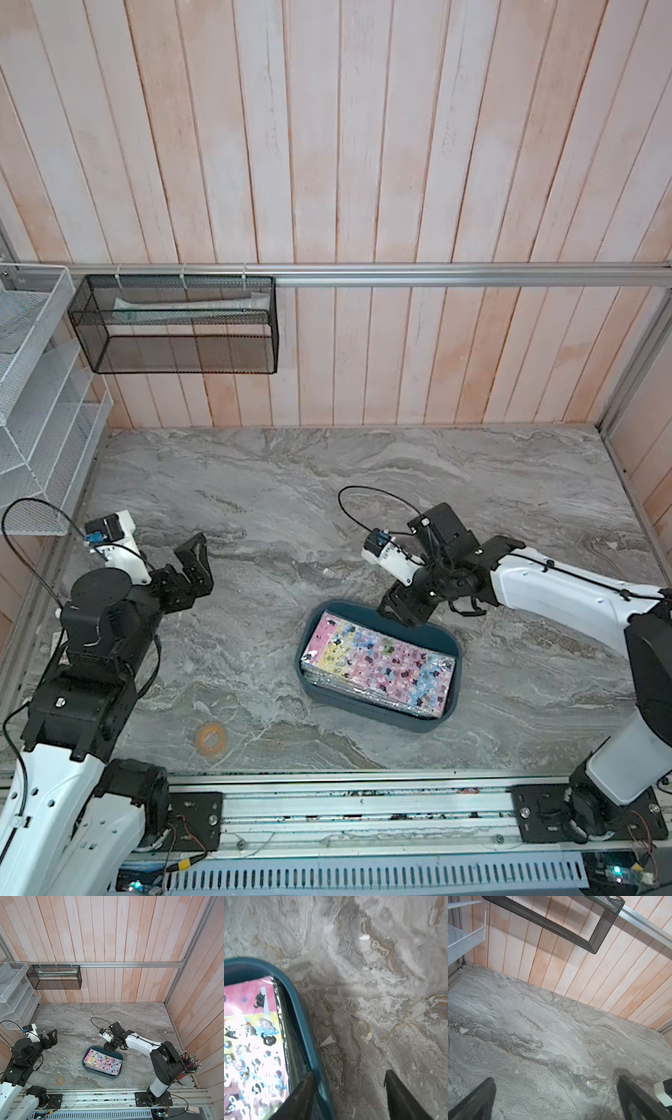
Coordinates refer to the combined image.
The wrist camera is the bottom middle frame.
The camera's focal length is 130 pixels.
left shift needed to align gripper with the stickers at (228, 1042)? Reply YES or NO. YES
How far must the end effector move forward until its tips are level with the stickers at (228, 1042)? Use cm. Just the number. 2.4
